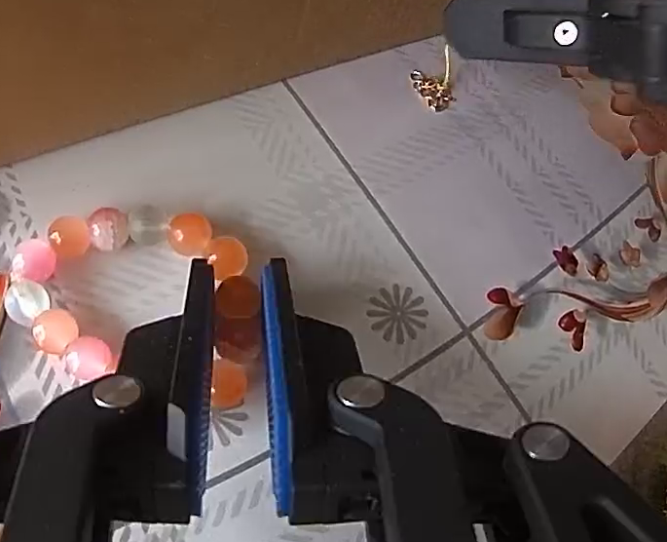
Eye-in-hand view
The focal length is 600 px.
Please tell me whether point (562, 409) or point (175, 407) is farther from the camera.
Answer:
The farther one is point (562, 409).
In the actual world, the desk seen at (429, 194) is how far from point (139, 136)?
Answer:
~3.1 inches
From where the camera stands, is point (96, 399) or point (139, 136) closer?
Answer:
Point (96, 399) is closer.
Is point (25, 388) further back in the scene than the desk seen at (429, 194)? (yes/no)
Answer:
No
